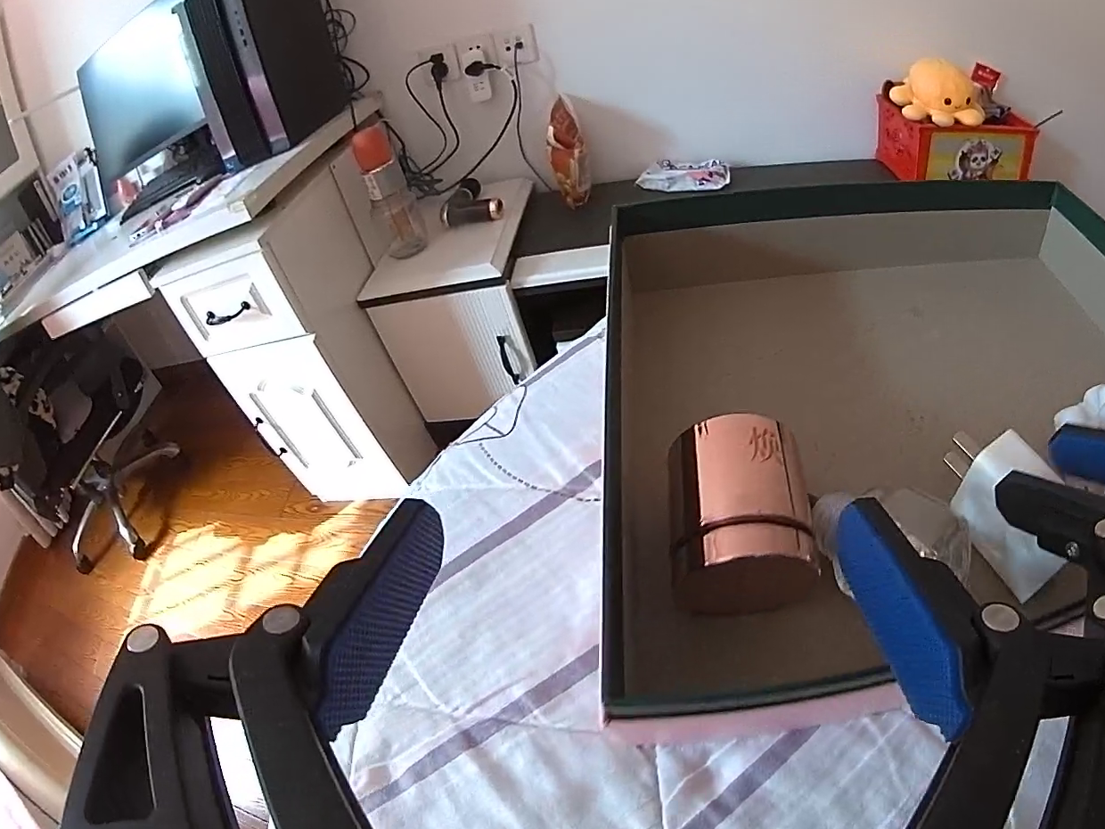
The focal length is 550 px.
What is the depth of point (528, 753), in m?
0.14
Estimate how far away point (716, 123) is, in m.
1.12
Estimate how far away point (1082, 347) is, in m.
0.23
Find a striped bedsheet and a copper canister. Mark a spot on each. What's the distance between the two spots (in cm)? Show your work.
Striped bedsheet: at (505, 774), depth ≈ 13.3 cm
Copper canister: at (741, 525), depth ≈ 14.7 cm
Difference in the image plane ≈ 11.1 cm
Depth difference = 14.7 − 13.3 = 1.4 cm
Total distance = √(difference in the image plane² + depth difference²) = √(11.1² + 1.4²) = 11.2 cm
